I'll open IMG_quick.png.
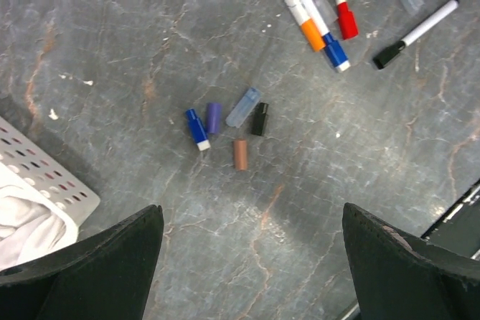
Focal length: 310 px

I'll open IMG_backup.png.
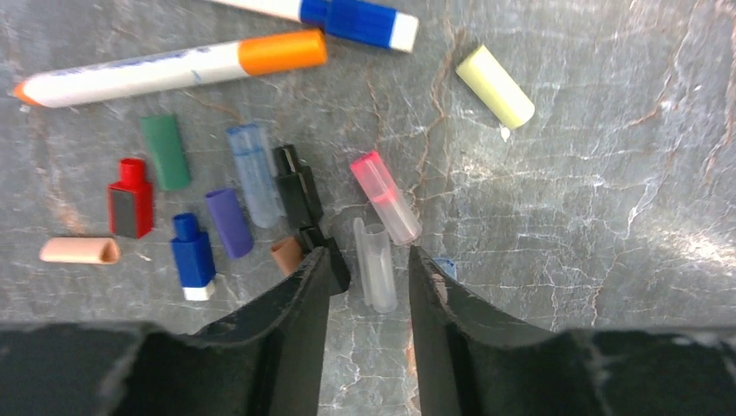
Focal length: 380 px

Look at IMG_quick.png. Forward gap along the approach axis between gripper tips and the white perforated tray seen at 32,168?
8.8 centimetres
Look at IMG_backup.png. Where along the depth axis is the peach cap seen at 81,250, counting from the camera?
17.2 centimetres
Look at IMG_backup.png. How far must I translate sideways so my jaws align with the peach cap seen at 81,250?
Left 13.3 centimetres
